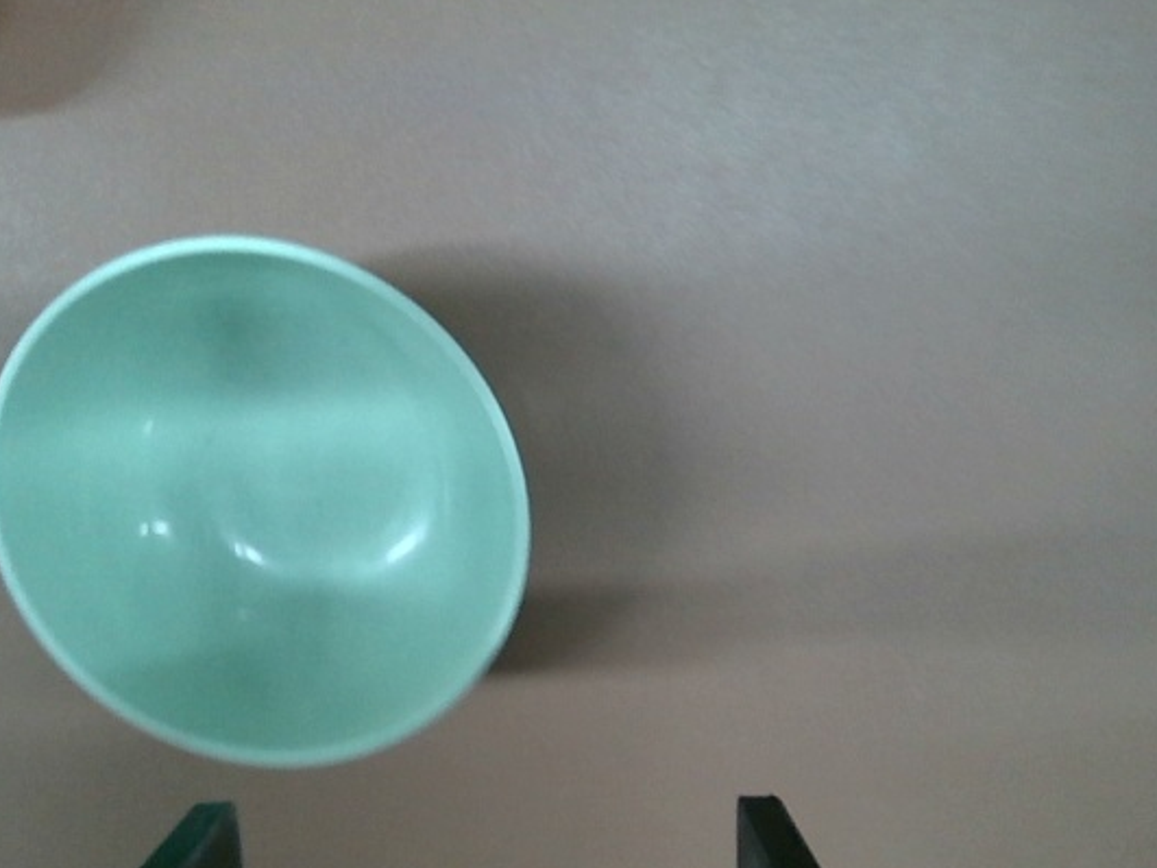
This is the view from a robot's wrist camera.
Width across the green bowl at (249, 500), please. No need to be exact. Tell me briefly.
14 cm wide.

